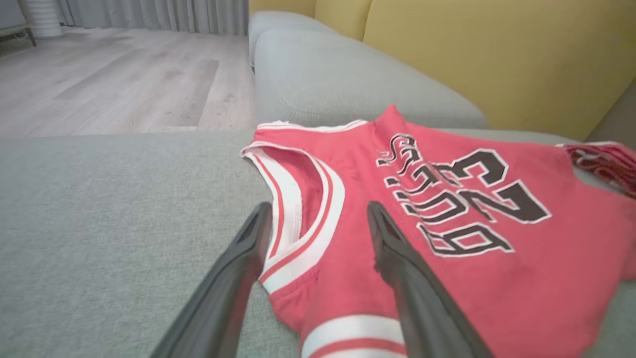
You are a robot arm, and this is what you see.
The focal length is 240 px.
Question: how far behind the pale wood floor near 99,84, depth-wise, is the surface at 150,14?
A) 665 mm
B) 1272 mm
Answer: B) 1272 mm

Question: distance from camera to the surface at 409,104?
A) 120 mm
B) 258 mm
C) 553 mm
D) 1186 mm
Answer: C) 553 mm

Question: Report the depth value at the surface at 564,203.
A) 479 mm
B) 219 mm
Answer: B) 219 mm

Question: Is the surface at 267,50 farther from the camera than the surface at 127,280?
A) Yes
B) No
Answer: A) Yes

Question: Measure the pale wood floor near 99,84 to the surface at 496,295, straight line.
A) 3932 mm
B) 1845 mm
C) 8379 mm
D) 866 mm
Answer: B) 1845 mm

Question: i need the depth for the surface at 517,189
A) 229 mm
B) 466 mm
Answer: A) 229 mm

